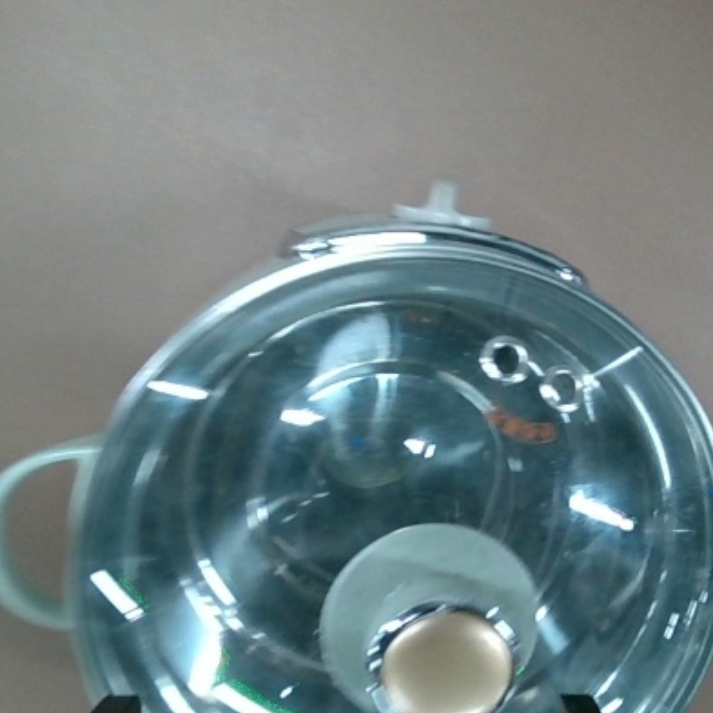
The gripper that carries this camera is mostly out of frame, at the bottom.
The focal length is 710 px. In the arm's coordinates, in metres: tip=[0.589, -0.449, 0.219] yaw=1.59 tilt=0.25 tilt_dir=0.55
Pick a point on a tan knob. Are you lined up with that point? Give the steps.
Tan knob: pixel (449, 666)
Where the gripper would land: (341, 615)
Error right in the picture ~ 0.028 m
Error up in the picture ~ -0.009 m
Picture right, in the arm's axes = (cos(yaw), sin(yaw)) = (cos(1.59), sin(1.59)) = (-0.019, 1.000)
Picture up, in the arm's axes = (-sin(yaw), cos(yaw)) = (-1.000, -0.019)
Move = error right * picture right + error up * picture up = 0.028 * (-0.019, 1.000) + (-0.009) * (-1.000, -0.019) = (0.008, 0.028) m
Goal = tip + move = (0.589, -0.449) + (0.008, 0.028) = (0.597, -0.421) m
Length of the move = sqrt(0.008**2 + 0.028**2) = 0.029 m
Lined up (within 0.02 m)? 0.029 >= 0.02, so no
